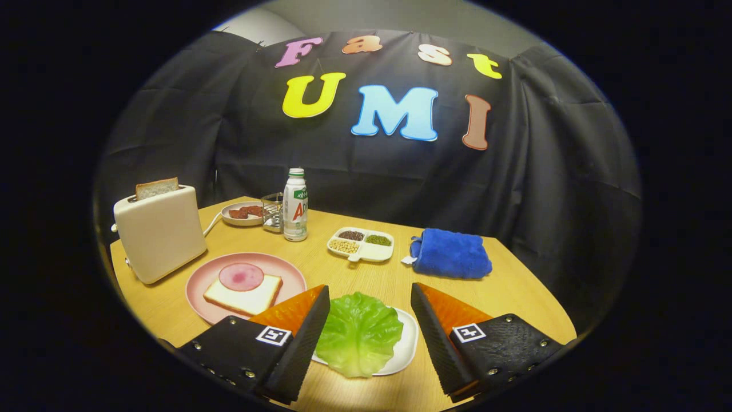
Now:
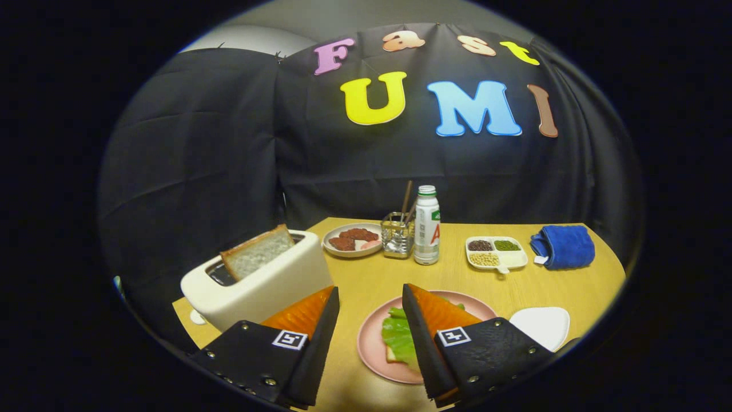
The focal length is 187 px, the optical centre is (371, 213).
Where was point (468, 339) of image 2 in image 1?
on the gripper
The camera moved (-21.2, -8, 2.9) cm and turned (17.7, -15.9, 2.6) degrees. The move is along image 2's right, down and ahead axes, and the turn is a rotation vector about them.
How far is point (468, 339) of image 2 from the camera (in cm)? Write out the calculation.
Same point in image 1: it moves with the camera, so can't triangulate
Depth ≈ 5.6 cm
